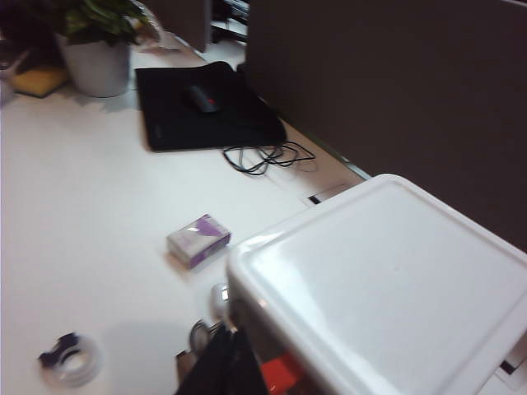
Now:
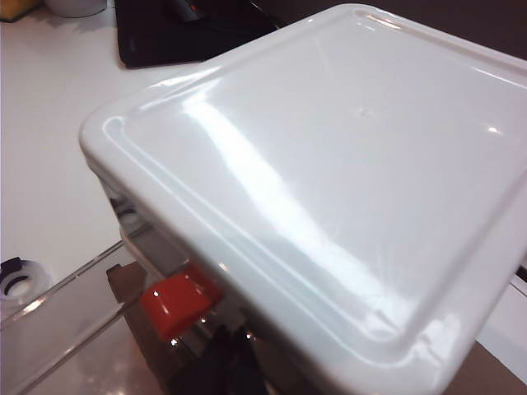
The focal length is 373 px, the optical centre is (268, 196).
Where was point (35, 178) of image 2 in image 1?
[79, 255]
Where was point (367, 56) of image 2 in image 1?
[405, 225]
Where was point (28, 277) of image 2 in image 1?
[81, 351]
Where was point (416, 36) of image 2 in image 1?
[432, 208]
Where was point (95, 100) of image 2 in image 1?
[126, 181]
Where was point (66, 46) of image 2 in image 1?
[95, 125]
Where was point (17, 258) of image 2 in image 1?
[74, 335]
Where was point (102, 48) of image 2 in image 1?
[128, 129]
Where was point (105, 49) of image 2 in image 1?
[131, 131]
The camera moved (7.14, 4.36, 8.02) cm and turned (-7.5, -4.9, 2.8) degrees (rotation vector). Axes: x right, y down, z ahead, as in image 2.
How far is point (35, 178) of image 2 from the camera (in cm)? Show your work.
In image 1: (79, 255)
Lens distortion: small
Without the rotation = (79, 255) rotated by (7.5, 4.9, -2.8) degrees = (121, 212)
Parallax in x = 121 - 35 = 86 px
Pixels from centre = 121 - 268 = -147 px
Depth = (focal length · move right - pixels from centre · move ahead) / parallax = (373 · 7.14 - (-147) · 8.02) / 86 = (2663.22 - (-1178.94)) / 86 = 3842.16 / 86 = 44.7 cm
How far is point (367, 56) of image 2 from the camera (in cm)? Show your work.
In image 1: (405, 225)
Lens distortion: small
Without the rotation = (405, 225) rotated by (7.5, 4.9, -2.8) degrees = (443, 168)
Parallax in y = 168 - 56 = 112 px
Pixels from centre = 168 - 196 = -28 px
Depth = (focal length · move down - pixels from centre · move ahead) / parallax = (373 · 4.36 - (-28) · 8.02) / 112 = (1626.28 - (-224.56)) / 112 = 1850.84 / 112 = 16.5 cm
